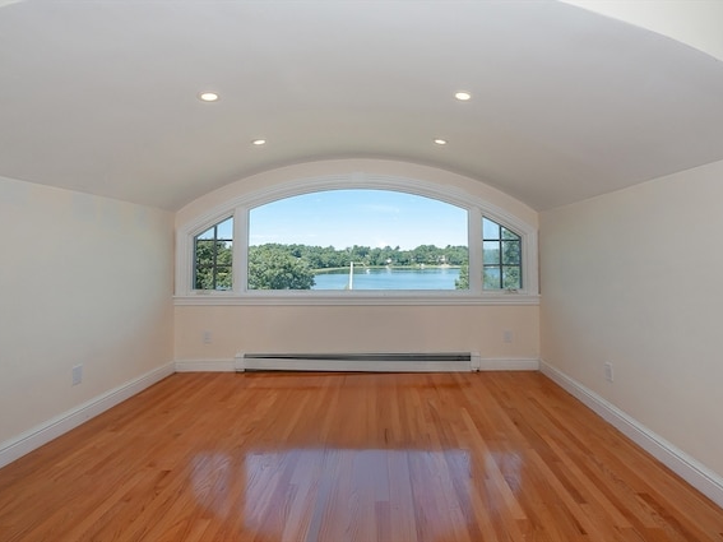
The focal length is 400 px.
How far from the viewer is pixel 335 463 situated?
245cm

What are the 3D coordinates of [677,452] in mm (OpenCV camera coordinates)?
(1848, 1058, 2264)

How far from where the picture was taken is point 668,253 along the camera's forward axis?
7.78 ft

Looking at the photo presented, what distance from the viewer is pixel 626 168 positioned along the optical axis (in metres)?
2.51

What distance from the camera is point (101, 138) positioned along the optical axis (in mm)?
2511

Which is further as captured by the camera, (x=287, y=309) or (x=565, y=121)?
(x=287, y=309)

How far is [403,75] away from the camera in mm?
2162

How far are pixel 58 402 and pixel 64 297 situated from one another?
0.74m

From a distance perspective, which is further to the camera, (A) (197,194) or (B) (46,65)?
(A) (197,194)

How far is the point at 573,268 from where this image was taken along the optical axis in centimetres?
366

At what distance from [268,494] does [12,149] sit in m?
2.34

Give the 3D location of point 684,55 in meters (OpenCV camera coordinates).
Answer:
(1.15, -0.77, 1.38)

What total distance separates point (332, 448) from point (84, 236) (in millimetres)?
2476

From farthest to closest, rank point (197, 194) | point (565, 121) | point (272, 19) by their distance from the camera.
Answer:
1. point (197, 194)
2. point (565, 121)
3. point (272, 19)

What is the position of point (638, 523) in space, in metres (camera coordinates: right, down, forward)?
(1.29, 1.18, 1.82)

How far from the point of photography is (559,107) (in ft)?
6.93

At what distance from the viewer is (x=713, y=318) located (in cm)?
203

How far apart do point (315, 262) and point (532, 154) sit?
2.69 m

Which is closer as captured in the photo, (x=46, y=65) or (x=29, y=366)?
(x=46, y=65)

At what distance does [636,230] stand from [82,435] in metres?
4.14

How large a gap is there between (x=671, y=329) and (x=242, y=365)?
390cm

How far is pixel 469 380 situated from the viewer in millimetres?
4068

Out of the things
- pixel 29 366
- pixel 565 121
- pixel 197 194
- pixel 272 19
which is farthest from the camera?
pixel 197 194
